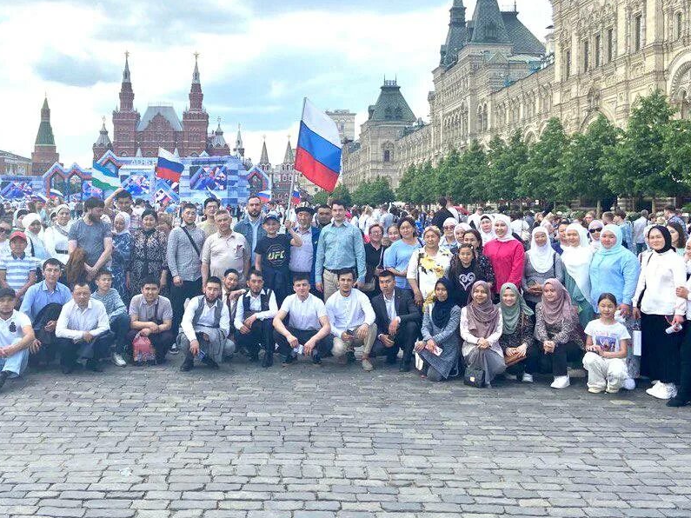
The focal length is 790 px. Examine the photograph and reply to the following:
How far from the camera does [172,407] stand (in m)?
7.95

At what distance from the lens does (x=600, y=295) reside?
9542 mm

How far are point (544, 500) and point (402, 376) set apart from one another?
4024 mm

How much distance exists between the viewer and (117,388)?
344 inches

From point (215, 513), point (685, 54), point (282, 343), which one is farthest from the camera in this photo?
point (685, 54)

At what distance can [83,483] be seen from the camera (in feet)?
18.9

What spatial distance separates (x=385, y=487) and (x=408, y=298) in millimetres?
4752

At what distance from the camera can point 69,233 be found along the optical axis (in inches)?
438

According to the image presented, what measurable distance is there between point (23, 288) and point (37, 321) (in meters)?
1.13

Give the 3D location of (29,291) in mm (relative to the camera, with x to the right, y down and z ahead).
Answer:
(-3971, 413, 9747)

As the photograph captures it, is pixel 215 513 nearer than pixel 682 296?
Yes

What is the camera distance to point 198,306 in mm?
9791

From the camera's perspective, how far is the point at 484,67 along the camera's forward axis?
7272 centimetres

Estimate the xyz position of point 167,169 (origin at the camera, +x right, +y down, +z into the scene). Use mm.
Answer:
(-6944, -3465, 30345)

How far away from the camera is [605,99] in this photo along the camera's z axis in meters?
45.1

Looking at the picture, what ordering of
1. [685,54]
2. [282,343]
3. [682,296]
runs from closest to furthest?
[682,296] < [282,343] < [685,54]

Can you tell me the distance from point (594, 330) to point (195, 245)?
206 inches

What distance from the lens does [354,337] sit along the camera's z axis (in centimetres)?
1013

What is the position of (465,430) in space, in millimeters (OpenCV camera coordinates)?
(1070, 1539, 7376)

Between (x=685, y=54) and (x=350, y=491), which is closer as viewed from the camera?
(x=350, y=491)

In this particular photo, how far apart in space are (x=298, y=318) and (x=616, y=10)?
39.4 metres

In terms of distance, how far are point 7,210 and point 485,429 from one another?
90.8ft

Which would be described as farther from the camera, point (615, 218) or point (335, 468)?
point (615, 218)
